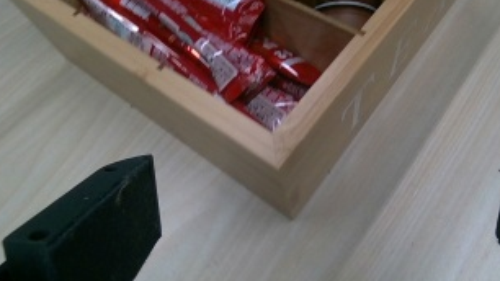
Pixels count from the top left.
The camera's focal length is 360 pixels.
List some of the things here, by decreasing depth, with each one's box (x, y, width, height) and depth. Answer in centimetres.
- red stick packet: [250, 36, 70, 51], 20.4 cm
- red stick packet: [232, 87, 65, 44], 19.2 cm

